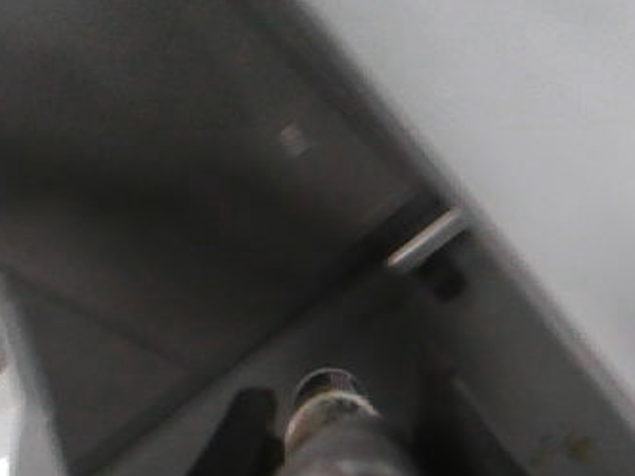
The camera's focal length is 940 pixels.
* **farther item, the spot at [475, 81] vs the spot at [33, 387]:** The spot at [33, 387].
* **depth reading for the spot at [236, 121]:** 101.3 cm.
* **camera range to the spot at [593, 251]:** 39.5 cm.
